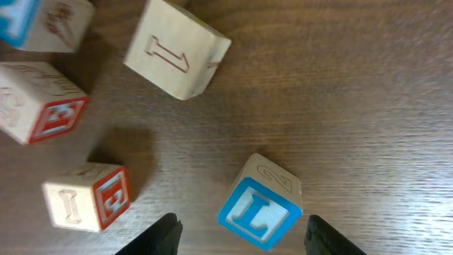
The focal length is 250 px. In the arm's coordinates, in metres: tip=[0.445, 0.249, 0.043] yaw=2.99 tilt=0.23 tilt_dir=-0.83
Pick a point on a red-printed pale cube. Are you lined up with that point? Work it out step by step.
Red-printed pale cube: pixel (42, 101)
Spot straight below the gripper: (247, 204)
Error right in the image ≈ -0.102 m
Error up in the image ≈ 0.043 m
Image right, in the arm's axes = (cos(yaw), sin(yaw)) = (cos(2.99), sin(2.99)) = (-0.989, 0.151)
Image up, in the arm's axes = (-sin(yaw), cos(yaw)) = (-0.151, -0.989)
Move = error right * image right + error up * image up = -0.102 * (-0.989, 0.151) + 0.043 * (-0.151, -0.989) = (0.094, -0.058) m
Target = tip + move = (0.445, 0.249) + (0.094, -0.058) = (0.539, 0.191) m
Distance to move = sqrt(0.094^2 + (-0.058)^2) = 0.110 m
Lined up (within 0.02 m)? 0.110 >= 0.02, so no
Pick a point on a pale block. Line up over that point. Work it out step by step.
Pale block: pixel (178, 49)
Spot straight below the gripper: (247, 204)
Error right in the image ≈ -0.029 m
Error up in the image ≈ 0.065 m
Image right, in the arm's axes = (cos(yaw), sin(yaw)) = (cos(2.99), sin(2.99)) = (-0.989, 0.151)
Image up, in the arm's axes = (-sin(yaw), cos(yaw)) = (-0.151, -0.989)
Move = error right * image right + error up * image up = -0.029 * (-0.989, 0.151) + 0.065 * (-0.151, -0.989) = (0.019, -0.069) m
Target = tip + move = (0.445, 0.249) + (0.019, -0.069) = (0.464, 0.180) m
Distance to move = sqrt(0.019^2 + (-0.069)^2) = 0.072 m
Lined up already (within 0.02 m)? 0.072 >= 0.02, so no
